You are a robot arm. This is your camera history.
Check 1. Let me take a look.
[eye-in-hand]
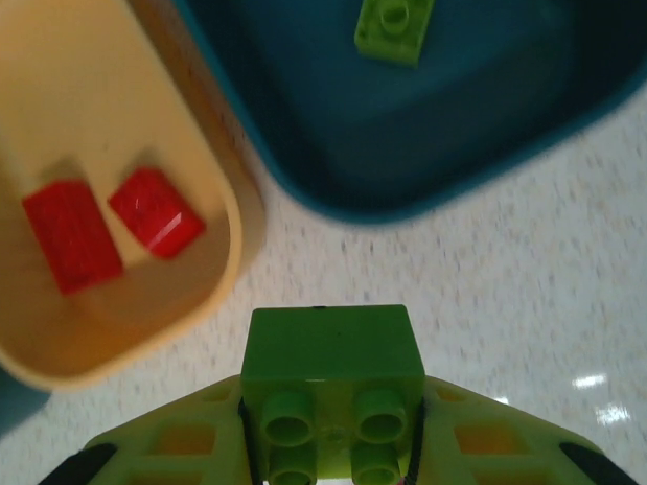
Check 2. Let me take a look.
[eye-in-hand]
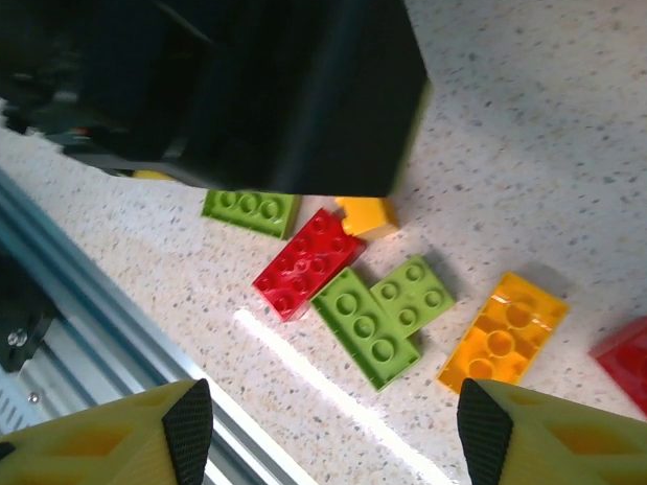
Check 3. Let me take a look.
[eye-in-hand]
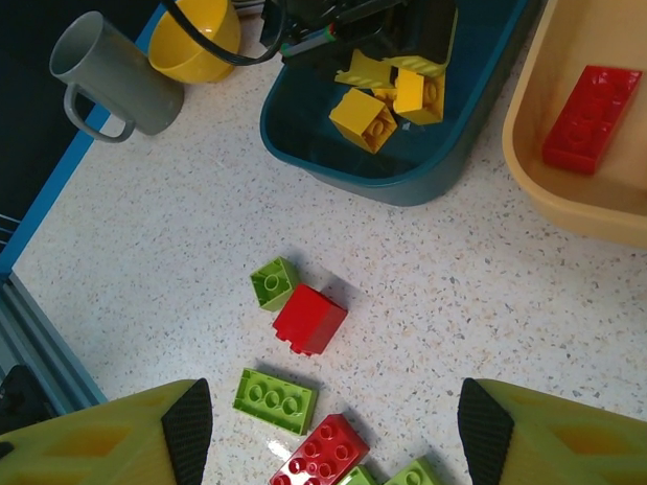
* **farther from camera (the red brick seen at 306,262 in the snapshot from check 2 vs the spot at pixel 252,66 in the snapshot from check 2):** the red brick seen at 306,262 in the snapshot from check 2
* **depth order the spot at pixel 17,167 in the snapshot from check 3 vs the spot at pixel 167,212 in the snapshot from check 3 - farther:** the spot at pixel 17,167 in the snapshot from check 3
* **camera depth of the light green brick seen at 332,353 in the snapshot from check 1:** 0.076 metres
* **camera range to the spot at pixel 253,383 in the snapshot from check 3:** 0.318 metres
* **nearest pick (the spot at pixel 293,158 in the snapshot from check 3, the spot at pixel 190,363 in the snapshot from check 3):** the spot at pixel 293,158 in the snapshot from check 3
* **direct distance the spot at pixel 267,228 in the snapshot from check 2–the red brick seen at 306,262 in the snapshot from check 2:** 0.040 metres
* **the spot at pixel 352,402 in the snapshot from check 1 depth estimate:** 0.074 metres
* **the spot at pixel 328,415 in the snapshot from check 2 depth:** 0.240 metres
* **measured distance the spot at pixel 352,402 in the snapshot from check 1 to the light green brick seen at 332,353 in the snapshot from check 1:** 0.009 metres
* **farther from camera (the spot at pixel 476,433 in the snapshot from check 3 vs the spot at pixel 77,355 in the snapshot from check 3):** the spot at pixel 77,355 in the snapshot from check 3
